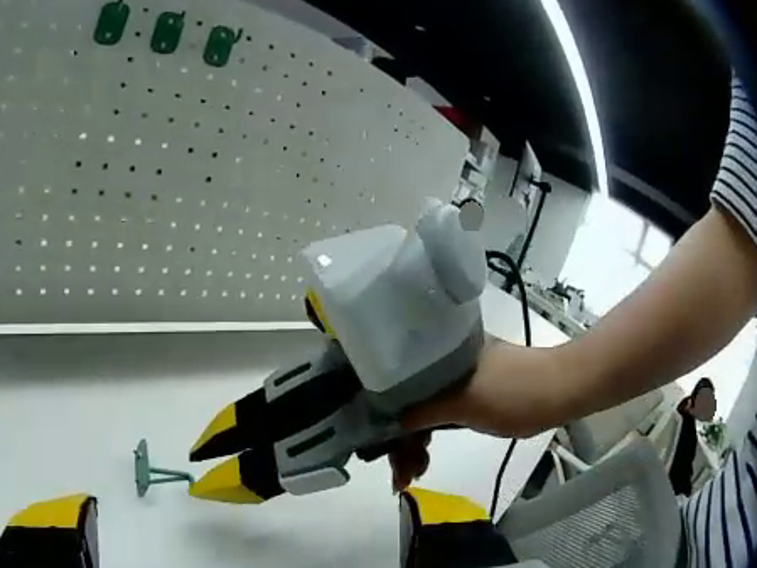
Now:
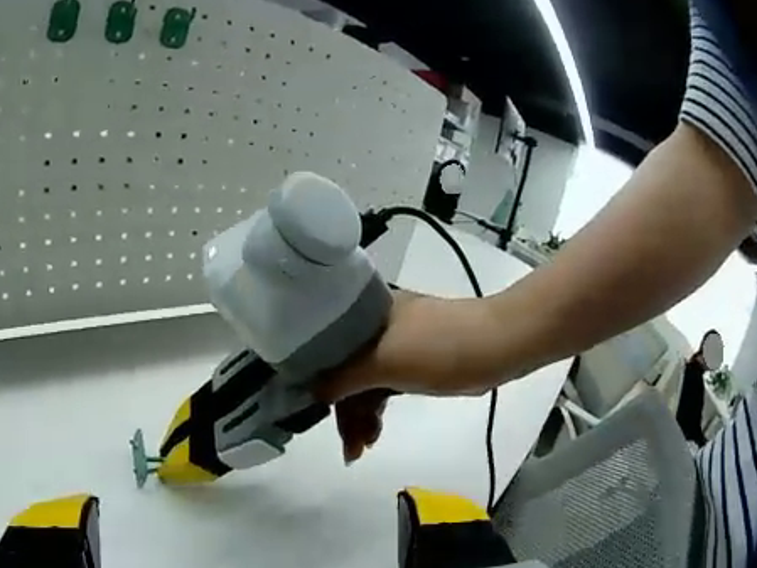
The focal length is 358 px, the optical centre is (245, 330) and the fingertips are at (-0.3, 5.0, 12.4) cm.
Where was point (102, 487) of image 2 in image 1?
[103, 494]
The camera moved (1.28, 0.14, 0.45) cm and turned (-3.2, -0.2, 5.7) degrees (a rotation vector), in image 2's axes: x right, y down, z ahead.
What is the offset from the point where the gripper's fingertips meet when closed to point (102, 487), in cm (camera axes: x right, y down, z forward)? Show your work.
Same point in image 1: (103, 494)
Lens distortion: too large to triangulate
Estimated depth ≈ 21.5 cm
Right of the camera ≈ -9.9 cm
Down from the camera ≈ 10.8 cm
Offset = (right, down, depth) - fingertips = (-9.9, 10.8, 21.5) - (-0.3, 5.0, 12.4) = (-9.6, 5.8, 9.1) cm
Is that point where the fingertips would close? no
